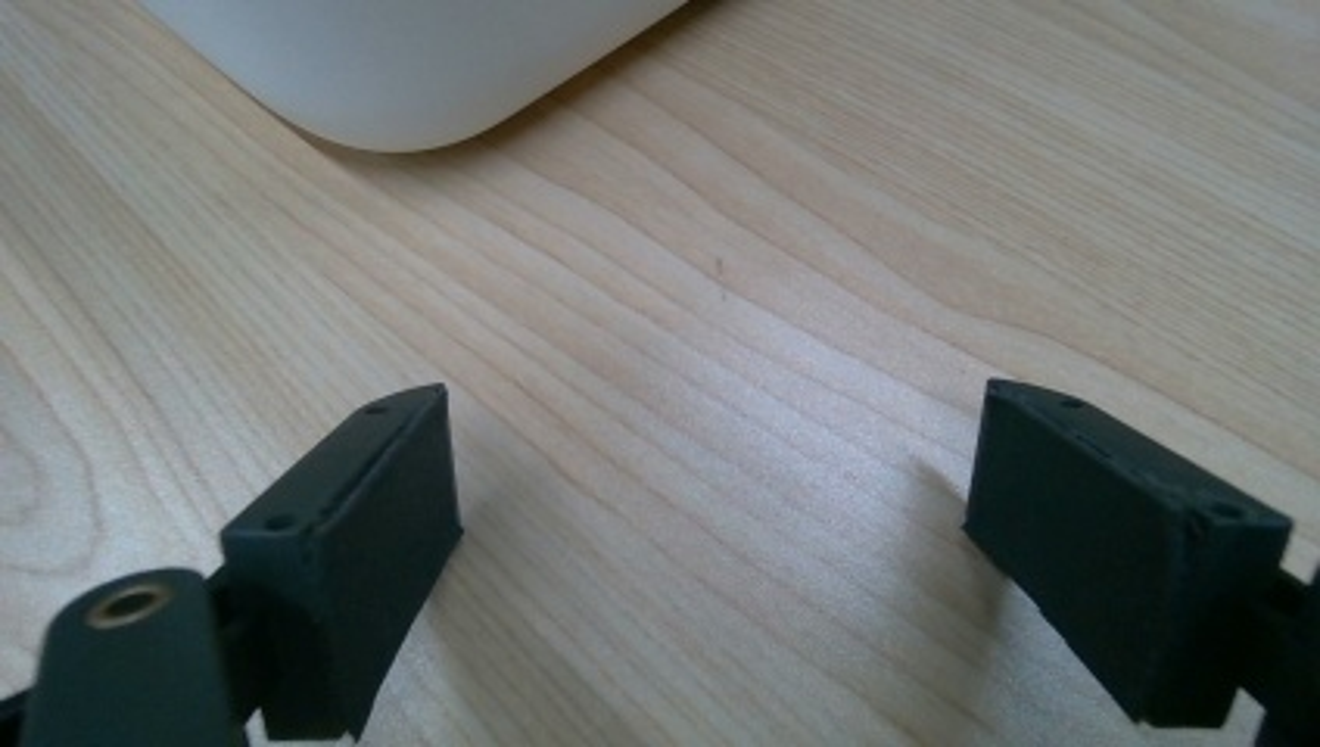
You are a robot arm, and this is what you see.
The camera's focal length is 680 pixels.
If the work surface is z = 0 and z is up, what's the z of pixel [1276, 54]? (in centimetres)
Roughly 0.0 cm.
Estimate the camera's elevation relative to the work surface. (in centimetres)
Roughly 10.3 cm.
